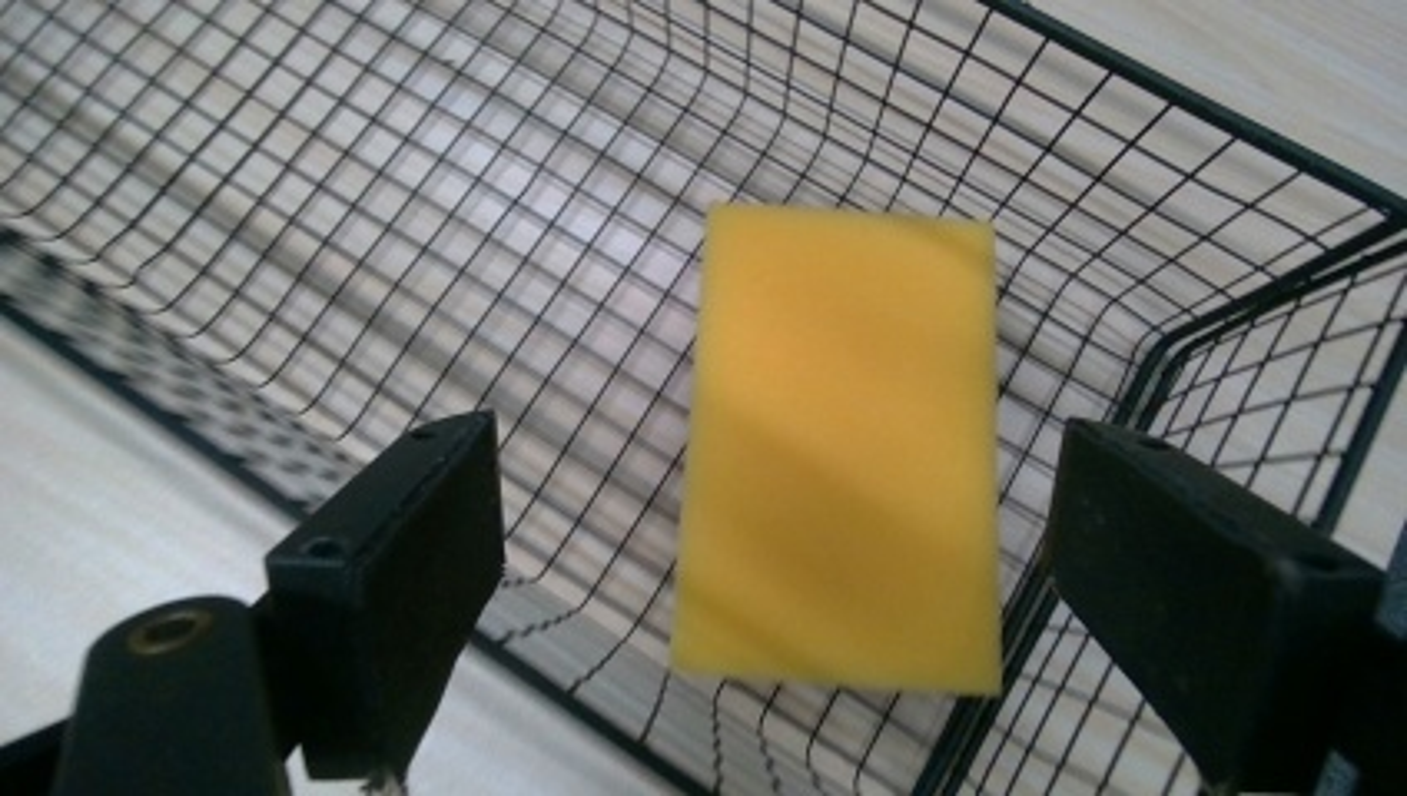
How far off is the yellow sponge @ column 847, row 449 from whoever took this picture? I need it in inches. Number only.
6.0
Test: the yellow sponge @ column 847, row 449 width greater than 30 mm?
Yep.
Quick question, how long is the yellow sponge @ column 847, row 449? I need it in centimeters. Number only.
10.2
